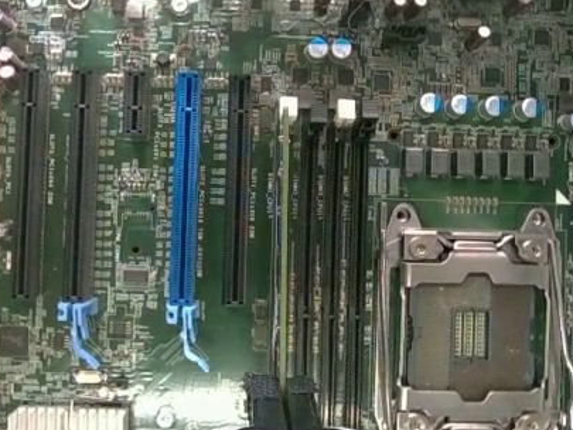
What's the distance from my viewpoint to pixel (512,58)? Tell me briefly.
Depth: 23.3cm.
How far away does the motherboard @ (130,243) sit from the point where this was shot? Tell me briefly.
Roughly 22.0cm.
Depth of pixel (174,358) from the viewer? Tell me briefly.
Pixel (174,358) sits about 22.2cm away.
